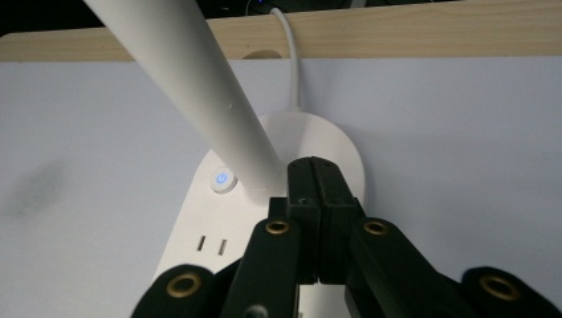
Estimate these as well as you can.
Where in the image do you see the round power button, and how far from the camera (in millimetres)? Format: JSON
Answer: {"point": [223, 179], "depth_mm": 164}
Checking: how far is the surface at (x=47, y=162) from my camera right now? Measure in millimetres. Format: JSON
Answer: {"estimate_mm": 276}
